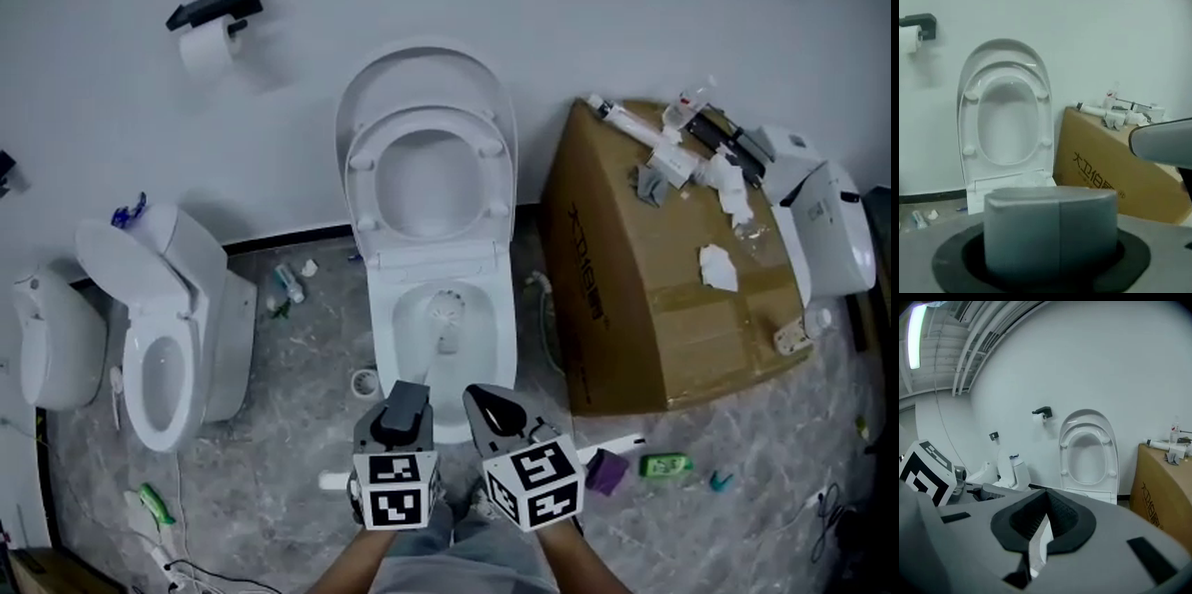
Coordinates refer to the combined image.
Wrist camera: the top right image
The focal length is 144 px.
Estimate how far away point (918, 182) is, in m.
0.79
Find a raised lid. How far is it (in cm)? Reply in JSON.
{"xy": [1006, 107], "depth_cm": 55.9}
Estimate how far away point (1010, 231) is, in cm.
5.7
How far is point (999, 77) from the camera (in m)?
0.45
